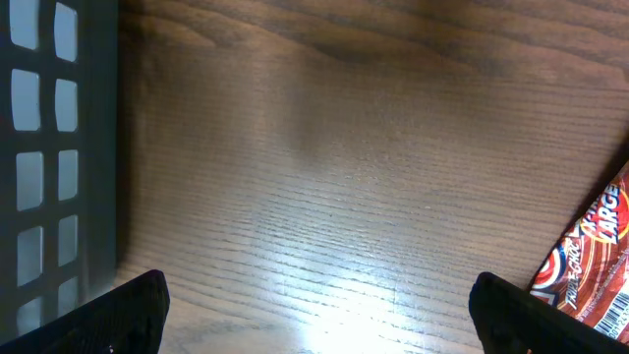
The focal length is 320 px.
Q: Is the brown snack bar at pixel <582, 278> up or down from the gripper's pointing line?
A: down
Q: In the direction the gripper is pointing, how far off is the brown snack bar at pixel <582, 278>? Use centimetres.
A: 7.4
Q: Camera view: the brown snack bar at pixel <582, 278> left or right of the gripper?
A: right
